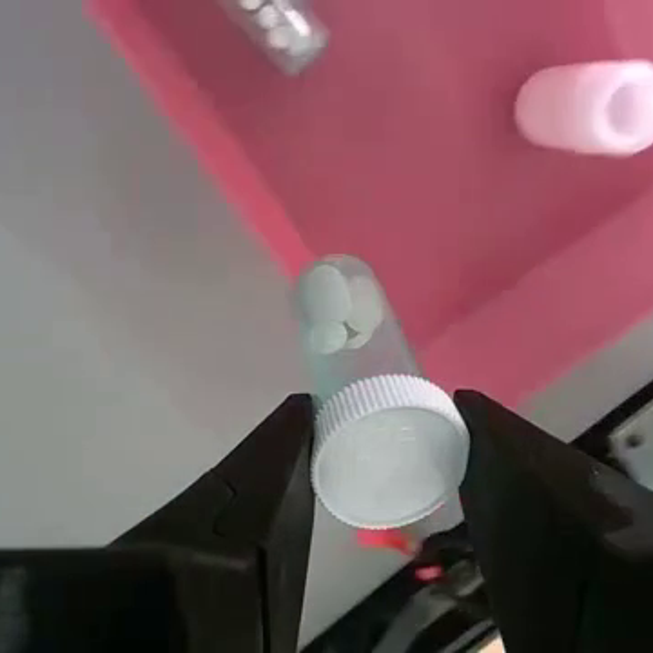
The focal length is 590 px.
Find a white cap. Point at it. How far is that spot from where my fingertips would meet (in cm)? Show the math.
Where the fingertips would meet: pixel (397, 421), depth ≈ 10.9 cm
White cap: pixel (389, 463), depth ≈ 9.7 cm
Forward = object depth - fingertip depth = 9.7 - 10.9 = -1.2 cm
Right of the fingertips ≈ -0.3 cm
Down from the fingertips ≈ 0.5 cm
Distance = √(forward² + right² + down²) = √((-1.2)² + (-0.3)² + 0.5²) = 1.3 cm
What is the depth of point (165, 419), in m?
0.290
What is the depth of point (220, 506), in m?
0.065
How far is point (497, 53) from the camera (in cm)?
25.6
